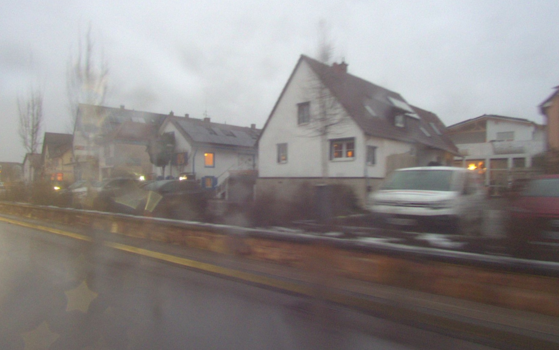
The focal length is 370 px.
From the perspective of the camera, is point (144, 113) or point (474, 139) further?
point (144, 113)

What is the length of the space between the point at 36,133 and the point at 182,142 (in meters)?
18.5

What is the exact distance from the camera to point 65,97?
485 inches

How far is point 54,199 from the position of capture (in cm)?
1333

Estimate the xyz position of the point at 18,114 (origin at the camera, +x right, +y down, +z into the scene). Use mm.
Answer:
(-11996, -2709, 16164)

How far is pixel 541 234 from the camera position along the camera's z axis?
14.2 feet

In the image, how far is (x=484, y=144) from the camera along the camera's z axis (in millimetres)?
37778

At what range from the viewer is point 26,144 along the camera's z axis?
16.5 meters

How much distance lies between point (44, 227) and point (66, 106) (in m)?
4.24

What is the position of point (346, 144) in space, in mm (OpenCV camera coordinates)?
(3895, -1738, 21715)

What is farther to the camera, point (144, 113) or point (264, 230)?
point (144, 113)

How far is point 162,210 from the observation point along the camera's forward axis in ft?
29.3

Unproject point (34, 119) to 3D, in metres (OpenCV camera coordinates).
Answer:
(-11.33, -2.50, 16.30)

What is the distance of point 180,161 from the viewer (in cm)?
3266

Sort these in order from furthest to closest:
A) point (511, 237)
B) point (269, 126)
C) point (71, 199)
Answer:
point (269, 126), point (71, 199), point (511, 237)

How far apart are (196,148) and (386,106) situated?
687 inches

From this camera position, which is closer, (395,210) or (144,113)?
(395,210)

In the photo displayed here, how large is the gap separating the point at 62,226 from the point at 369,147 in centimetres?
1605

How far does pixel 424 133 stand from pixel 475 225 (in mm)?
25870

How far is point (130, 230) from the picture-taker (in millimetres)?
8814

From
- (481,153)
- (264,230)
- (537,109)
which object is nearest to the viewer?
(264,230)

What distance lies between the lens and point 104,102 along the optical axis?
41.3ft

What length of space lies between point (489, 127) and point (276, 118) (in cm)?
2913
